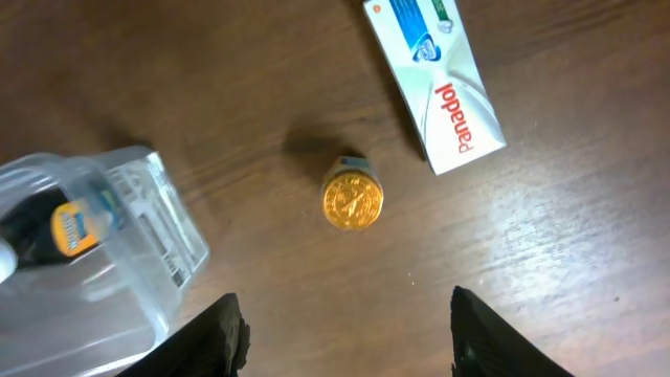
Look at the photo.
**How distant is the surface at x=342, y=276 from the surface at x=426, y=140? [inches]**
5.5 inches

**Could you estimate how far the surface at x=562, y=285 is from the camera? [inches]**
11.3 inches

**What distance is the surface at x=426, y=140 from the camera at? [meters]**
0.229 meters

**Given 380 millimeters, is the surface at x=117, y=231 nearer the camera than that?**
Yep

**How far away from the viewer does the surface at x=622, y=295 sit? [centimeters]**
28.8 centimeters

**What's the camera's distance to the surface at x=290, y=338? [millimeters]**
319 millimeters

